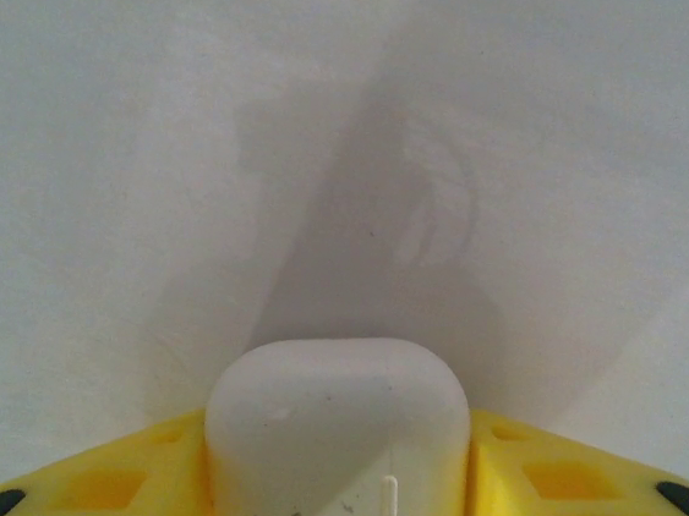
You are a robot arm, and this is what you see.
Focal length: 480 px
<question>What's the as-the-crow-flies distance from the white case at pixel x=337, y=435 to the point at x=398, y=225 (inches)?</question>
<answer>It comes to 1.4 in.</answer>
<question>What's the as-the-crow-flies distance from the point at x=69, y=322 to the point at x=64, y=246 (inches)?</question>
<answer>It comes to 0.6 in.</answer>
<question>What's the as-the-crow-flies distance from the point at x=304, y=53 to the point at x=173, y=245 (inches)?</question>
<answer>It comes to 1.6 in.</answer>
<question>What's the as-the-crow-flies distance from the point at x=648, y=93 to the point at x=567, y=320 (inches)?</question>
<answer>It comes to 1.6 in.</answer>
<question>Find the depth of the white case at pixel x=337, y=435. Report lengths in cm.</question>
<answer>6.9 cm or so.</answer>
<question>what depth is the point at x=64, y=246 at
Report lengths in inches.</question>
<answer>Somewhere near 3.3 in.</answer>
